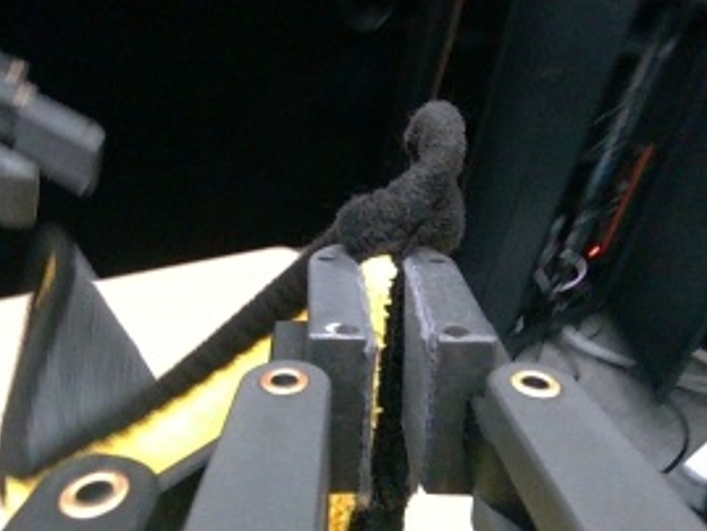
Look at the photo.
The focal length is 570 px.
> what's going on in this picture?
a dark robot gripper is pinching a piece of yellow and black fabric over a pale surface, with a dark background and some cables off to the right.
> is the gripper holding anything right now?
yes, it's pinching a fuzzy black and yellow cloth between its jaws.
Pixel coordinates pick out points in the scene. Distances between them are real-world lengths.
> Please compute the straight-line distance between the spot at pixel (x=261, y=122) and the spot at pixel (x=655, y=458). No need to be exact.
5 feet
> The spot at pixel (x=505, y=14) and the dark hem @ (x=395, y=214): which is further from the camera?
The spot at pixel (x=505, y=14)
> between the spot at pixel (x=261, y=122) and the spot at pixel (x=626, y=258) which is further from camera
The spot at pixel (x=626, y=258)
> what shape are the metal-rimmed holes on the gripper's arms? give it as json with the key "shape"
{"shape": "round"}
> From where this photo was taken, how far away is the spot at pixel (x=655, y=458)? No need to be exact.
5 feet
